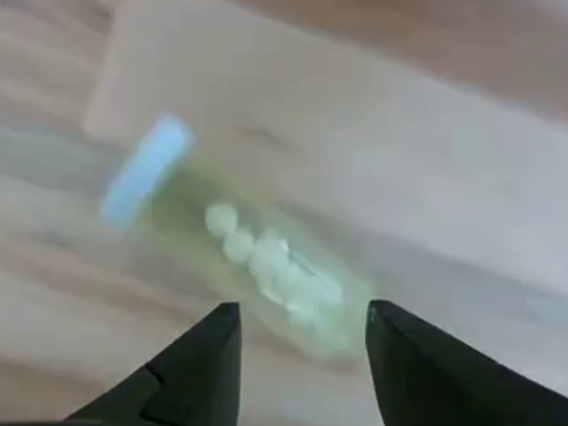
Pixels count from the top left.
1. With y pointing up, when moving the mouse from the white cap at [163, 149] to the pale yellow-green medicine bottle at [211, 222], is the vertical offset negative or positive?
Negative
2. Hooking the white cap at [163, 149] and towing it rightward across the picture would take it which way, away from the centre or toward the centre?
Toward the centre
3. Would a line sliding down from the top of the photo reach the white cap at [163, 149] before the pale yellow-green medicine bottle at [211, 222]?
Yes
